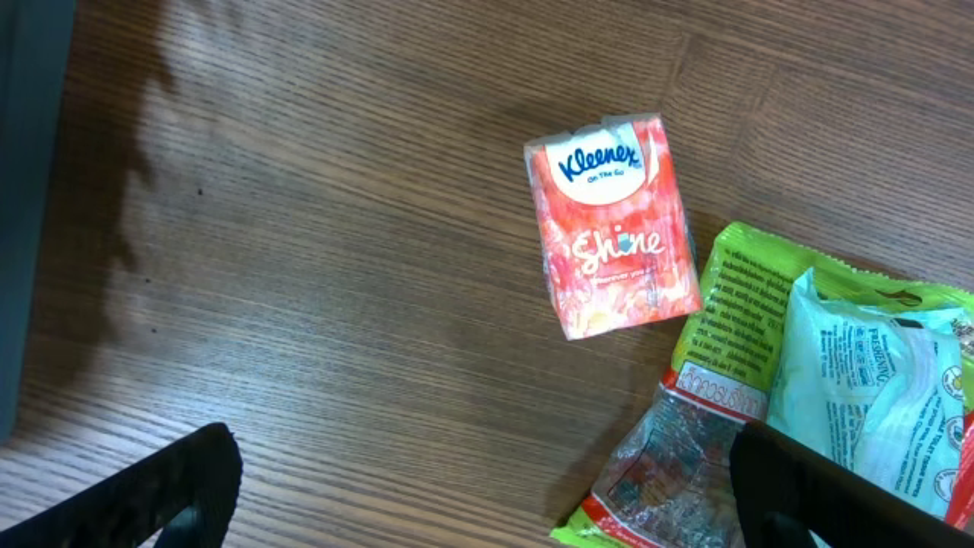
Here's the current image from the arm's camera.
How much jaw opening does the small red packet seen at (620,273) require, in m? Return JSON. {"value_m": 0.050}
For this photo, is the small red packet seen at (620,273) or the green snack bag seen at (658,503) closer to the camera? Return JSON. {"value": "small red packet"}
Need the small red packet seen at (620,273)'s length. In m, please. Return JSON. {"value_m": 0.075}
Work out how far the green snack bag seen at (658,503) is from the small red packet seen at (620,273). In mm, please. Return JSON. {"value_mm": 109}
